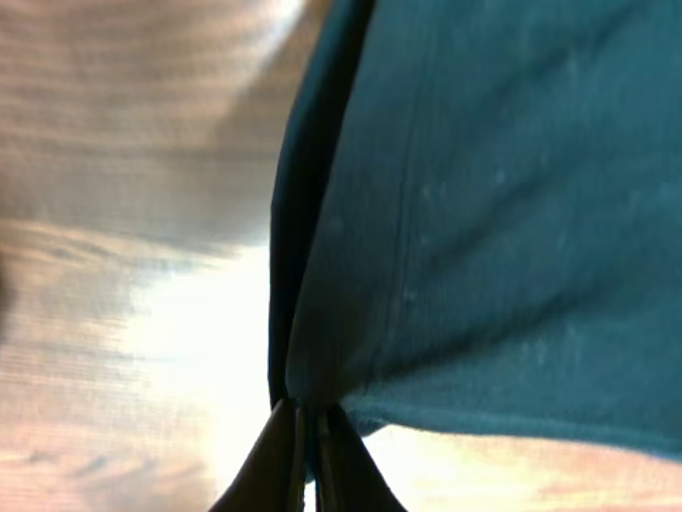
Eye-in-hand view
How far away does pixel (472, 59) sit from the point where this was shot?
Roughly 7.2 inches
Report the point-to-point distance between pixel (472, 59) and pixel (105, 59).
Roughly 5.7 inches
Would you say pixel (131, 33) lies more than 14 inches from where the camera is?
No
distance pixel (192, 37) and pixel (131, 33)
Roughly 0.9 inches
How far is pixel (473, 53) from me, looking through this camera?
Roughly 7.2 inches
Camera distance of pixel (399, 222)?
Roughly 8.0 inches
Let me know the depth of pixel (105, 59).
Roughly 7.0 inches
From this vantage point, how far off is pixel (169, 178)?
Roughly 8.0 inches
